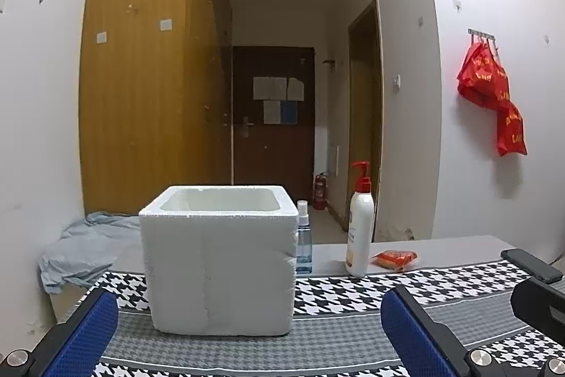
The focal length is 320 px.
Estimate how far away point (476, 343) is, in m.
0.303
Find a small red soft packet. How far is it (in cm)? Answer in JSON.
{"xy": [395, 260], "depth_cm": 54.4}
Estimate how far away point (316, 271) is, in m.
0.564
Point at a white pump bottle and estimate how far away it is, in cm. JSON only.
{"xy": [360, 230], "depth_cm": 51.2}
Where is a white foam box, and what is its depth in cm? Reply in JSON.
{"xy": [221, 261], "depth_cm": 35.1}
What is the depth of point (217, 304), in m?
0.363
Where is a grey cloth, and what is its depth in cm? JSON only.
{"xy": [80, 250], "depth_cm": 123.0}
